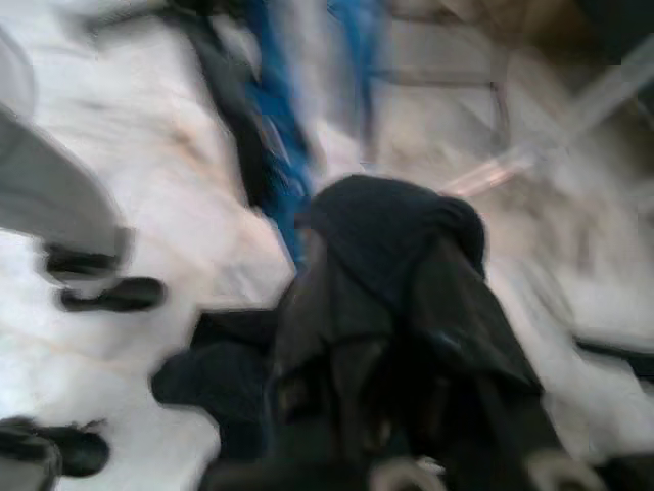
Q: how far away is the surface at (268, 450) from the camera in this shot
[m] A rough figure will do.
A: Around 0.08 metres.
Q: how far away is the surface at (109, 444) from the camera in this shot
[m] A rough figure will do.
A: Around 0.74 metres.
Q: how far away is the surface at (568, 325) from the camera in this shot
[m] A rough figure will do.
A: Around 1.11 metres.
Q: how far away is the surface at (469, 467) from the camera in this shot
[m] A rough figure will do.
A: Around 0.08 metres.
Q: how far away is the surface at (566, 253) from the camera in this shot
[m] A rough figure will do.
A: Around 1.21 metres.
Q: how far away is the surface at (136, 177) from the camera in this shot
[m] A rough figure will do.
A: Around 0.95 metres.
